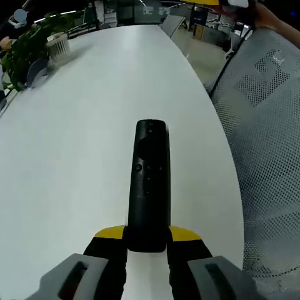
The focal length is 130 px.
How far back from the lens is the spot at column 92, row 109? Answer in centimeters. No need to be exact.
It's 20 cm away.
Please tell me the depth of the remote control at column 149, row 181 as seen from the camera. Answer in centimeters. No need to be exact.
Approximately 12 cm.
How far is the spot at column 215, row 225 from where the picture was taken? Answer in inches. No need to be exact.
Looks like 5 in.
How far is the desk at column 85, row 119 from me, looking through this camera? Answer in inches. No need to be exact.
Depth: 7 in.
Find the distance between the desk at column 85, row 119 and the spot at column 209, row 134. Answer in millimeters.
Around 184 mm.
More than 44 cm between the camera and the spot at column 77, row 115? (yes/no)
no
